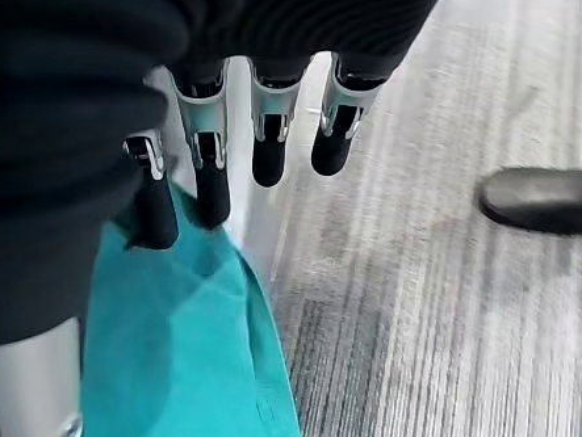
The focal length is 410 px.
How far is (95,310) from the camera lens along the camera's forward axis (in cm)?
13.2

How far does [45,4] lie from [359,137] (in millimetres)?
438

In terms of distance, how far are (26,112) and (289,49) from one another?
5.7 cm

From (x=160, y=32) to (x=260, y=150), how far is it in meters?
0.114

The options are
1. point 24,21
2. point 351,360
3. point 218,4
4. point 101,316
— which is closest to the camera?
point 24,21

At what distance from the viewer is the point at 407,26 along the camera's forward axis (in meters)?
0.096

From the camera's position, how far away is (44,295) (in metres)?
0.062

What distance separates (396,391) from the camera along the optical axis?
36.3cm

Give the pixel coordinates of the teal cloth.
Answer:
(197, 370)

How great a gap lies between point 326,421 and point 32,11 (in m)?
0.369

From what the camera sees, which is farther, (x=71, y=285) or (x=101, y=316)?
(x=101, y=316)

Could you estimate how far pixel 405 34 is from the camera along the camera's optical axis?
98 millimetres

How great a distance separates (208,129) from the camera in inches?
6.23

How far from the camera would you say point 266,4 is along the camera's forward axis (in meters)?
0.078

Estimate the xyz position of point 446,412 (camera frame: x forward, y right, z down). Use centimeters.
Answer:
(35.9, 13.3, 16.8)

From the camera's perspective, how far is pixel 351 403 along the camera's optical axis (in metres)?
0.356

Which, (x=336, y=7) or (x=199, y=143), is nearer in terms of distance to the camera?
(x=336, y=7)

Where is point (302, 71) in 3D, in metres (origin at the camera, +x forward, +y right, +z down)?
(0.143, 0.003, -0.047)
